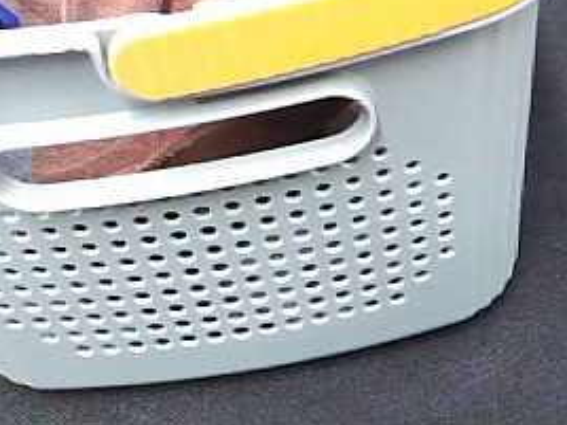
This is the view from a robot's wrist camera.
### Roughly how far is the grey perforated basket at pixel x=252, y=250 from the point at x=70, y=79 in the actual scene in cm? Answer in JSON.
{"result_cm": 10}

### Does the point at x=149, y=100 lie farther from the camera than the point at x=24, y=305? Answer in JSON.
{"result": false}

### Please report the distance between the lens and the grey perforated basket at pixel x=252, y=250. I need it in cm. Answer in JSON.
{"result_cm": 37}

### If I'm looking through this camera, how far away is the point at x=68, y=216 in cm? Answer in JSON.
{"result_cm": 35}

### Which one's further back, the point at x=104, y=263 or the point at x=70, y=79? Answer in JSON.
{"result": "point at x=104, y=263"}

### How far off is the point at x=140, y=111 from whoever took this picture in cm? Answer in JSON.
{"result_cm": 31}

